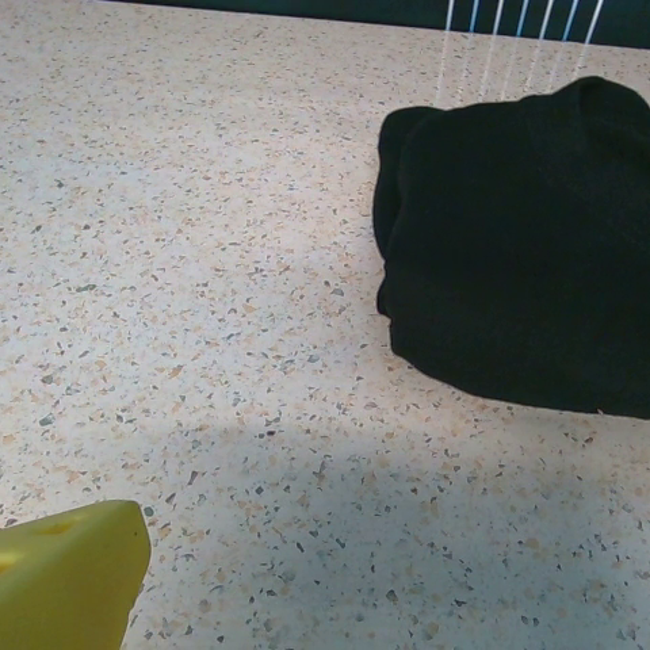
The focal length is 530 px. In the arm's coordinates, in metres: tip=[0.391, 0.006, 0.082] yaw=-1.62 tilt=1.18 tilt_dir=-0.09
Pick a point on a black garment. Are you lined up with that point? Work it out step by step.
Black garment: pixel (574, 298)
Where the gripper would land, going straight down: (381, 622)
Gap right in the picture ≈ 0.058 m
Gap up in the picture ≈ 0.087 m
Picture right, in the arm's axes = (cos(yaw), sin(yaw)) = (cos(-1.62), sin(-1.62)) = (-0.049, -0.999)
Picture up, in the arm's axes = (-sin(yaw), cos(yaw)) = (0.999, -0.049)
Move = gap right * picture right + gap up * picture up = 0.058 * (-0.049, -0.999) + 0.087 * (0.999, -0.049) = (0.084, -0.062) m
New position = tip + move = (0.391, 0.006) + (0.084, -0.062) = (0.475, -0.056) m
Distance to move = sqrt(0.084^2 + (-0.062)^2) = 0.104 m
Lined up (within 0.02 m)? 0.104 >= 0.02, so no
